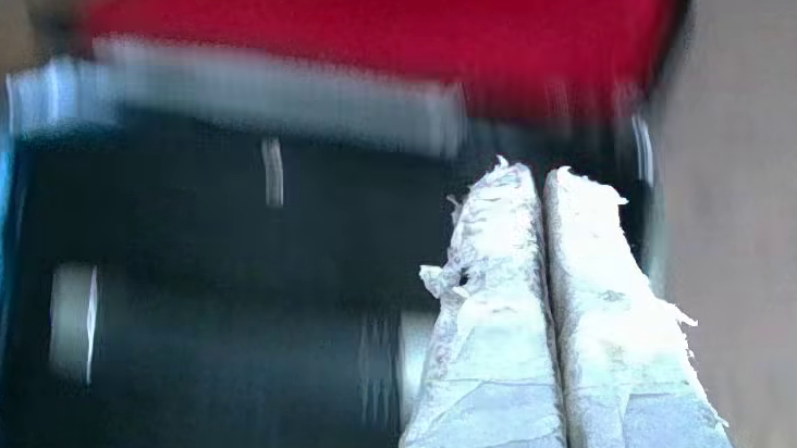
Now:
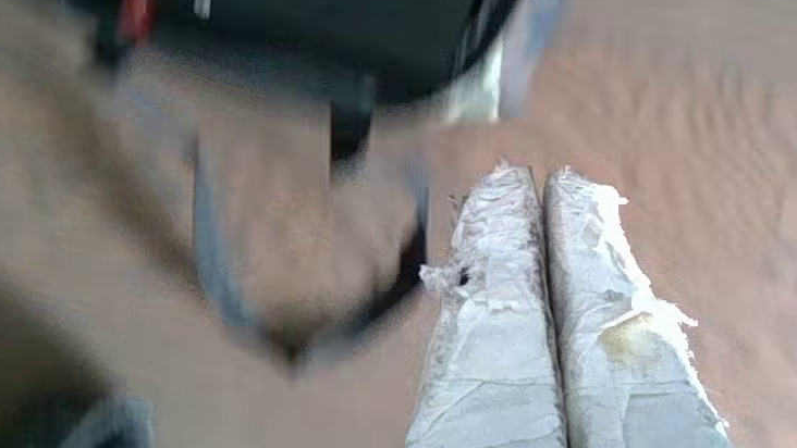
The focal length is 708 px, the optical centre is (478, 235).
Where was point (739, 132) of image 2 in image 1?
out of view
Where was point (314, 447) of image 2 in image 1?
out of view
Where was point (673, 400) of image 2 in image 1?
on the gripper
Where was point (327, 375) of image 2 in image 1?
out of view
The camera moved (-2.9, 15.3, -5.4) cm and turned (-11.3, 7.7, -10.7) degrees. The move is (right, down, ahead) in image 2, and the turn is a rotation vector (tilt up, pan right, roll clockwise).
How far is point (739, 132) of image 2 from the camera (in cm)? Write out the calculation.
In image 1: out of view, so can't triangulate
Depth by eye ≈ 47.4 cm
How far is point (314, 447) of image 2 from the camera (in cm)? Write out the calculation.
In image 1: out of view, so can't triangulate
Depth by eye ≈ 51.7 cm
